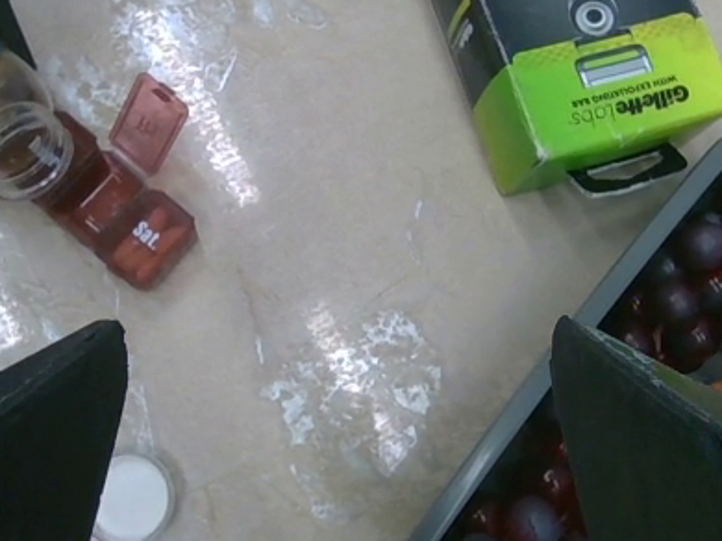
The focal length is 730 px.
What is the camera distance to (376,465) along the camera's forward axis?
0.32 metres

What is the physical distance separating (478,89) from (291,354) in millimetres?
149

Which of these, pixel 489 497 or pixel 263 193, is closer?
pixel 489 497

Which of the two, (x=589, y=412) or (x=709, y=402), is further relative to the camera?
(x=589, y=412)

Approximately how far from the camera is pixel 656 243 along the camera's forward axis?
0.943 ft

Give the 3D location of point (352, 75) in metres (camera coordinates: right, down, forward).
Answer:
(-0.004, -0.097, 0.358)

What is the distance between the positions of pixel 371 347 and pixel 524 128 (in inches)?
4.60

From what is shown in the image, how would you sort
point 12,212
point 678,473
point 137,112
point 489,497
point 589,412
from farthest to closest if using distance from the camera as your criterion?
point 12,212
point 137,112
point 489,497
point 589,412
point 678,473

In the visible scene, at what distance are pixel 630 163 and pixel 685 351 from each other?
0.279ft

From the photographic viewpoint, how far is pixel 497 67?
31.5 centimetres

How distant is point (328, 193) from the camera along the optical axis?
345 millimetres

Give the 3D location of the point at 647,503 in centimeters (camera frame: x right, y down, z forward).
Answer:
(4.0, 3.3, 10.4)

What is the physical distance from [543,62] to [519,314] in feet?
0.37

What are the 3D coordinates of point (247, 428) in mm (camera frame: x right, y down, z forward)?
(-50, 69, 319)

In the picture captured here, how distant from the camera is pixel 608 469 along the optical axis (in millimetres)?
119

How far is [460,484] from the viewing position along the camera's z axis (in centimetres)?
26.2

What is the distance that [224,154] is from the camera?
344 mm

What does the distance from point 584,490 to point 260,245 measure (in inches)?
8.99

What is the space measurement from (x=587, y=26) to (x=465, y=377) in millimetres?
164

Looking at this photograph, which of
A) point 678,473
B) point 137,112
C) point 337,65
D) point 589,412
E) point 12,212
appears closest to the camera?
point 678,473

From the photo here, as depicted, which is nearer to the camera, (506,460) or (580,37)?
(506,460)

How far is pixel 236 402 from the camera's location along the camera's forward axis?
1.053 ft

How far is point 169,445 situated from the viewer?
31.5 centimetres
